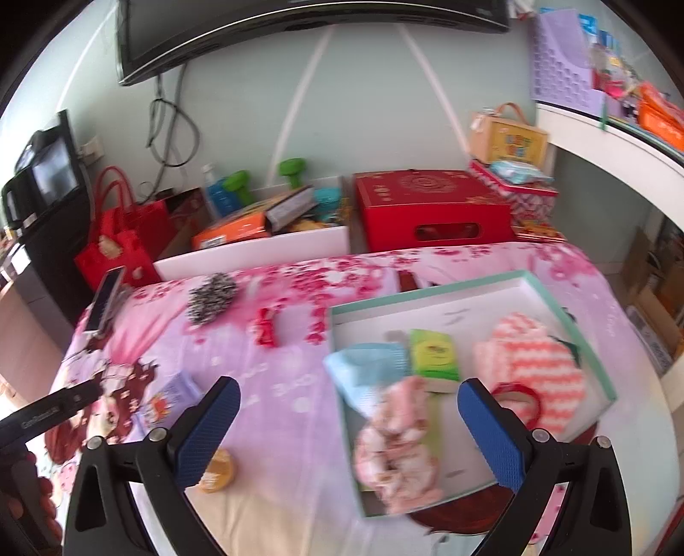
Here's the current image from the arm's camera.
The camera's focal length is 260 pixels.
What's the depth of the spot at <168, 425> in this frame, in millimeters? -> I'd say 223 mm.
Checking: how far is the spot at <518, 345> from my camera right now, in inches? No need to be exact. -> I'd estimate 8 in.
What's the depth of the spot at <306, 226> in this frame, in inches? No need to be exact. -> 20 in, roughly.
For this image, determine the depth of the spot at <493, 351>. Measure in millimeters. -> Somewhere near 222 mm.
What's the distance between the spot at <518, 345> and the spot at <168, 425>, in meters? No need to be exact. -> Just about 0.38 m.
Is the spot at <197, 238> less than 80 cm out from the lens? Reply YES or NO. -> YES
